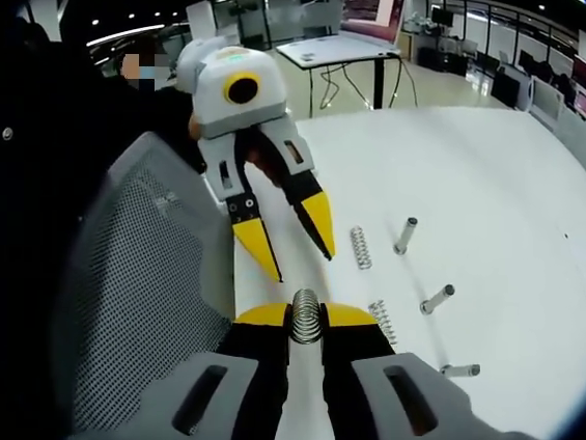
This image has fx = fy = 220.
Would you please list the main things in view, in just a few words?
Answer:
Grippers, springs, metal pins, white table, grey mesh
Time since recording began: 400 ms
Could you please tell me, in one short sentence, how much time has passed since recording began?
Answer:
400 ms have passed since recording began.
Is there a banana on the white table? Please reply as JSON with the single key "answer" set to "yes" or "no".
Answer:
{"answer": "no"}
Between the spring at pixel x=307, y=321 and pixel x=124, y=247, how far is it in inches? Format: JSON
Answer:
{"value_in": 7.0}
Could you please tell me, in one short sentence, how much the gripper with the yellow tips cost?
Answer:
I'm sorry, but the photo can't show what it cost.
